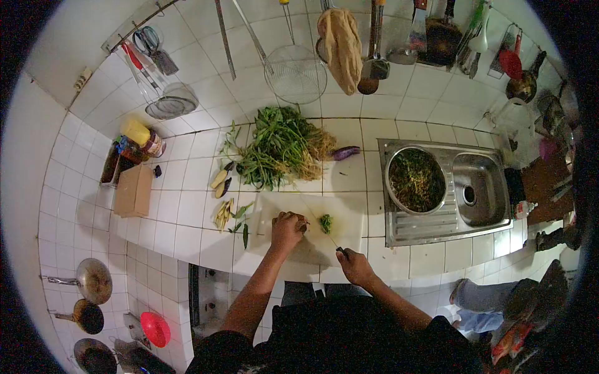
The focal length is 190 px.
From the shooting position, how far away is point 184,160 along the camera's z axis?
2.654 feet

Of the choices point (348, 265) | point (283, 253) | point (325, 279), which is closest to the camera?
point (348, 265)

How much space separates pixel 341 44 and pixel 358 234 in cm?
54.2

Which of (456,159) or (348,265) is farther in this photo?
(456,159)

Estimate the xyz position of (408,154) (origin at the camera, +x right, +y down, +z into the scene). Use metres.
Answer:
(0.414, -0.108, 0.604)

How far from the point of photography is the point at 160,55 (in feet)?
1.31

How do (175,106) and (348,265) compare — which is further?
(175,106)

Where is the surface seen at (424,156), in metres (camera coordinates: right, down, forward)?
(0.458, -0.097, 0.559)

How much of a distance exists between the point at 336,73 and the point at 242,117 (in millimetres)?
482

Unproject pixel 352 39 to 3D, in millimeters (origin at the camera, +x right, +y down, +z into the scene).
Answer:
(124, -308, 308)

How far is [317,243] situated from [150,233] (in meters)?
0.80

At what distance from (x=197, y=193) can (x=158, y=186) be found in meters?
0.28

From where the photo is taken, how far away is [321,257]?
0.58 meters

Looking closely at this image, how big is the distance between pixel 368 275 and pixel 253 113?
2.256ft

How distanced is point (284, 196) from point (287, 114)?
0.988ft

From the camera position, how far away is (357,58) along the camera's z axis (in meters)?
0.34

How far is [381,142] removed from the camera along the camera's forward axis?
66.9 cm

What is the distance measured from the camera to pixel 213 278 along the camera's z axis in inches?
48.51

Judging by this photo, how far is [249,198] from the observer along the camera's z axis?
2.267ft

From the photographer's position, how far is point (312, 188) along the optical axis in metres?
0.66

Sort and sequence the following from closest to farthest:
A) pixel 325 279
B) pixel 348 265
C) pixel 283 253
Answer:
pixel 348 265, pixel 283 253, pixel 325 279

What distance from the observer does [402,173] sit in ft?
1.99

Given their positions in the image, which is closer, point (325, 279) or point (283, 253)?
point (283, 253)
